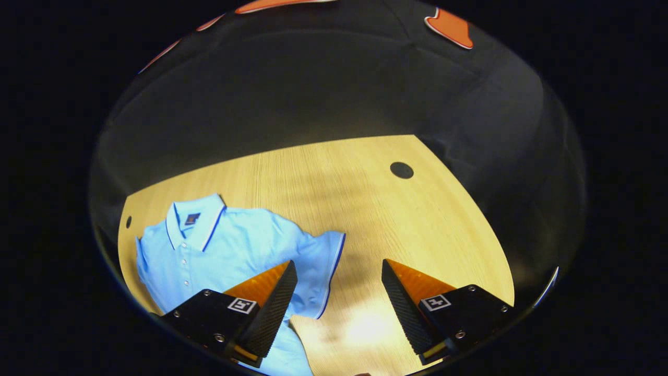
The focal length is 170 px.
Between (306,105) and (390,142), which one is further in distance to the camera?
(390,142)

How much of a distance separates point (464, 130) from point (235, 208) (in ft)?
1.961

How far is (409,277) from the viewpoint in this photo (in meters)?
0.100

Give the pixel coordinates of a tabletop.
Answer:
(128, 222)

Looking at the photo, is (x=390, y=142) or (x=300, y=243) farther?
(x=390, y=142)

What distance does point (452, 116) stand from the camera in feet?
1.120

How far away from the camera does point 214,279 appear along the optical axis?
168mm

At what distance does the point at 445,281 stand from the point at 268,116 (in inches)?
17.58

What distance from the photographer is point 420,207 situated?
264mm

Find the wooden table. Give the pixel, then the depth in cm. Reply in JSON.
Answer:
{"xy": [417, 219], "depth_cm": 24.7}

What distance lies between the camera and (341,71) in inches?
8.35

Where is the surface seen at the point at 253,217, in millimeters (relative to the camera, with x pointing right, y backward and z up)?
(-135, -252, -48)

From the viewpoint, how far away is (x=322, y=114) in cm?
30.7

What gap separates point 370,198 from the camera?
278 mm

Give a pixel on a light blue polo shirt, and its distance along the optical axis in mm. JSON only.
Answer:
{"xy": [219, 251], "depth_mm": 202}

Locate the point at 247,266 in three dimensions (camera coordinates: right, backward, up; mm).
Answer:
(-128, -196, -122)

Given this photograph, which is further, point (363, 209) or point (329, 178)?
point (329, 178)

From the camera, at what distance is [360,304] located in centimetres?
16.5

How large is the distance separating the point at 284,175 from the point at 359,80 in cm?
25.1

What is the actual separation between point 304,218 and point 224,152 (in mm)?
274
